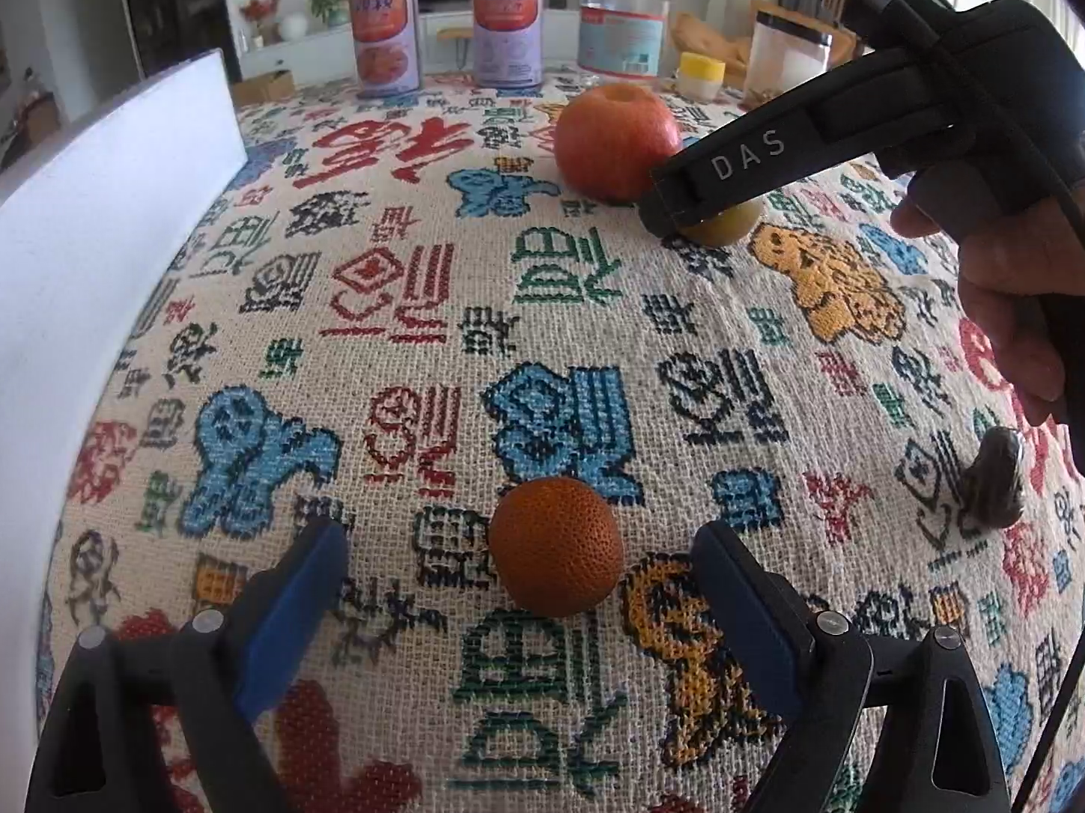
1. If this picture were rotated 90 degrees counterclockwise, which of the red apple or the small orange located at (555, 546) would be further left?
the red apple
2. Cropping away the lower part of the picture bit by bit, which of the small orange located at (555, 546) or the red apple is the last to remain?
the red apple
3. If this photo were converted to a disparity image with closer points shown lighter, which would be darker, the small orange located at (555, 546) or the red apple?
the red apple
